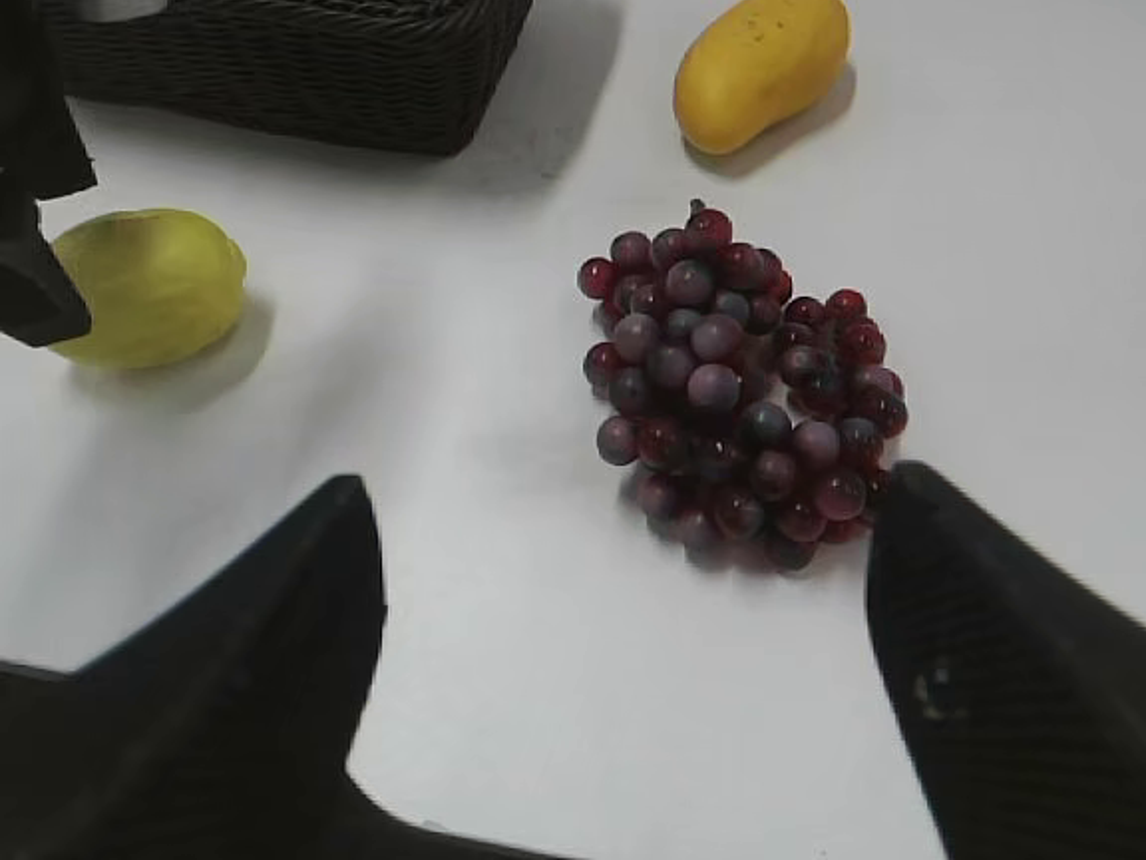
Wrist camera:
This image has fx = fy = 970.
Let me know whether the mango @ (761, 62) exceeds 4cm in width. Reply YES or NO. YES
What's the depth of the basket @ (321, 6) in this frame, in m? 0.385m
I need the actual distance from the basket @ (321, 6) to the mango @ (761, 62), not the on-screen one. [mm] 180mm
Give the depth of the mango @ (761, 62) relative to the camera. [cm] 41.9cm
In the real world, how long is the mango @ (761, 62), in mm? 91mm
